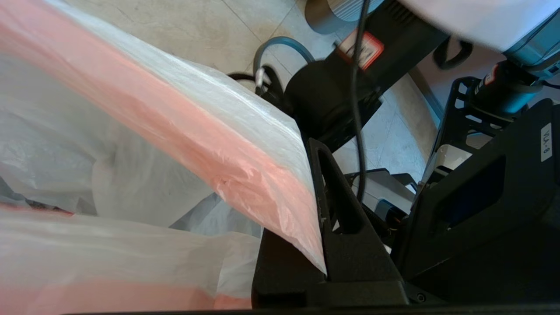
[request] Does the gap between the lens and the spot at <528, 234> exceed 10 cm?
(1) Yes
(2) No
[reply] 1
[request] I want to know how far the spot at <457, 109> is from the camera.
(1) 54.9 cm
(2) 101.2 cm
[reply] 1
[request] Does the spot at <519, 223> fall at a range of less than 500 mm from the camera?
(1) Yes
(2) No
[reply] 1
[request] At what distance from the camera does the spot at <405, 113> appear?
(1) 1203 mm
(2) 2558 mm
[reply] 1
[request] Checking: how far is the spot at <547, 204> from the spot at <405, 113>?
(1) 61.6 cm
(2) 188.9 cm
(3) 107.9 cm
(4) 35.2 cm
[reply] 3
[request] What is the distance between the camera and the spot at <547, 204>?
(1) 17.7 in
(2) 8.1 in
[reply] 2
